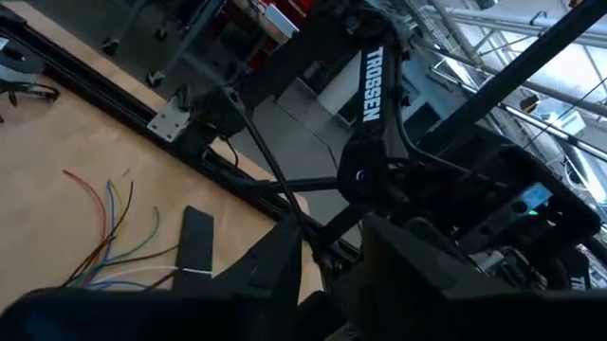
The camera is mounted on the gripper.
Q1. How far does the flat black bar @ column 194, row 247 lie from the point of view of this shot?
A1. Roughly 45.2 cm.

Q2. Is point column 499, row 175 more in the foreground than point column 402, row 149? Answer yes or no.
A2. Yes.

Q3. Which one is farther, camera-wise: point column 594, row 181 or point column 313, row 233?
A3. Point column 594, row 181.

Q4. does the camera sit more than 100 cm from point column 58, row 111
Answer yes or no.
A4. No.

Q5. is point column 560, row 154 closer than 200 cm to the camera
Answer yes or no.
A5. No.

Q6. In this picture, how far from the camera is point column 189, row 141?
A6. Roughly 57.8 cm.

Q7. Calculate the distance from the flat black bar @ column 194, row 247 to point column 58, row 111.
A7. Roughly 28.7 cm.

